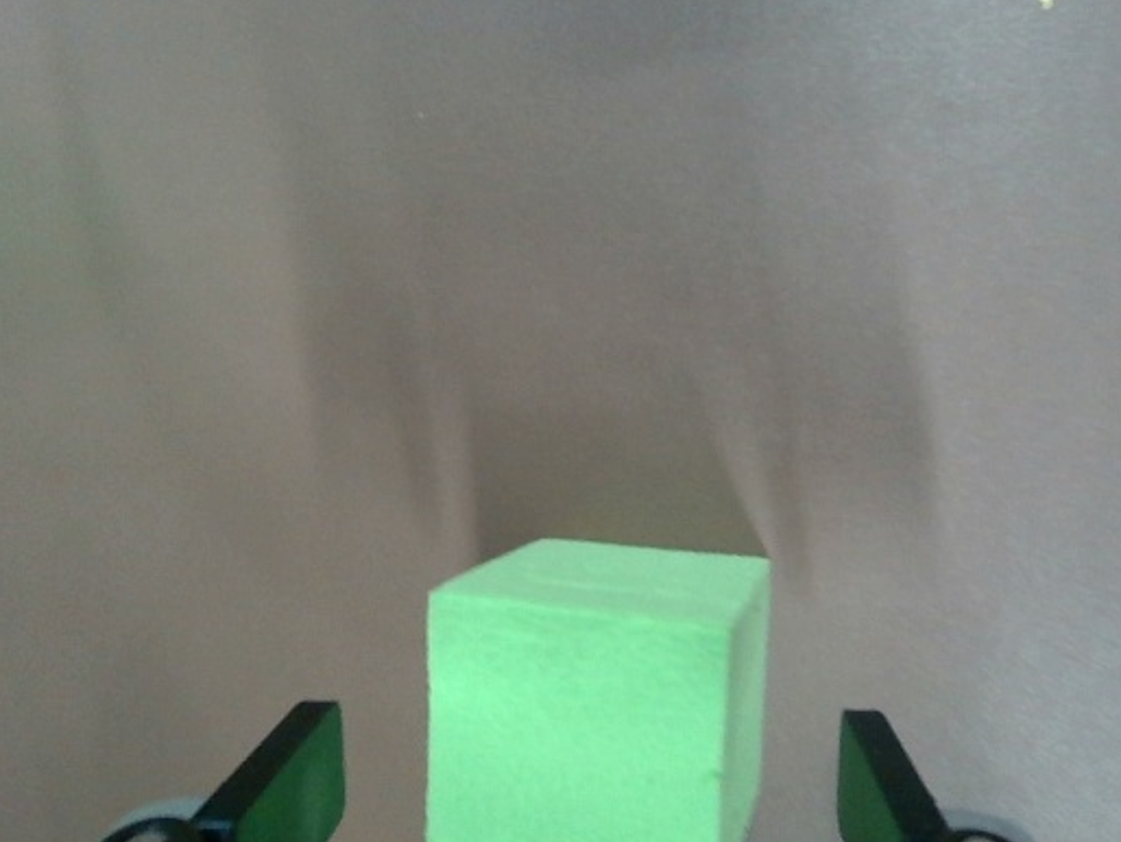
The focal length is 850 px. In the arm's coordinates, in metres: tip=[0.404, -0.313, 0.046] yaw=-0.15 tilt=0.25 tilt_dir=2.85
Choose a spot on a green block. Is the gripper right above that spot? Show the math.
Green block: at (598, 720)
Where the gripper would land: (592, 754)
Offset right in the image ≈ 0.004 m
Offset up in the image ≈ 0.009 m
Image right, in the arm's axes = (cos(yaw), sin(yaw)) = (cos(-0.15), sin(-0.15)) = (0.989, -0.149)
Image up, in the arm's axes = (-sin(yaw), cos(yaw)) = (0.149, 0.989)
Move = offset right × image right + offset up × image up = 0.004 × (0.989, -0.149) + 0.009 × (0.149, 0.989) = (0.005, 0.008) m
Target = tip + move = (0.404, -0.313) + (0.005, 0.008) = (0.409, -0.305) m
Distance to move = √(0.005² + 0.008²) = 0.009 m
Lined up (within 0.02 m)? 0.009 < 0.02, so yes
